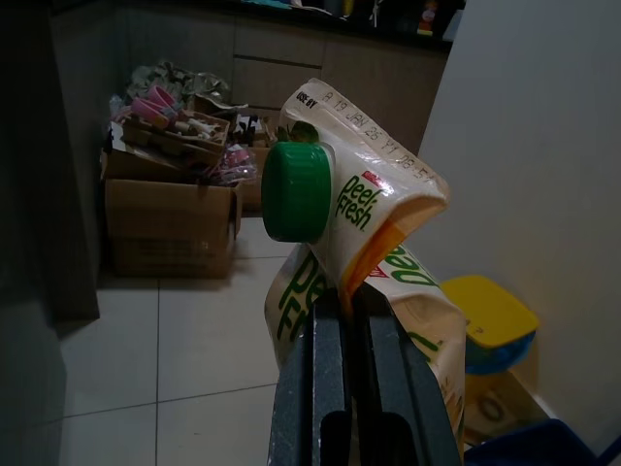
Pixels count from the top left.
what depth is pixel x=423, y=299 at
11.4 centimetres
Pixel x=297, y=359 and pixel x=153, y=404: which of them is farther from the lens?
pixel x=153, y=404
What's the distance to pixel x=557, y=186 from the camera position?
87.1 centimetres
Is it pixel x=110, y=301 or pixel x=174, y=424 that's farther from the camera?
pixel x=110, y=301
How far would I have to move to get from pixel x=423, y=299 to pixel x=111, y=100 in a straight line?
142.5 centimetres
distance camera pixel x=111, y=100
128.7 centimetres
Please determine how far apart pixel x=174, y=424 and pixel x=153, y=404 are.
6.8 centimetres
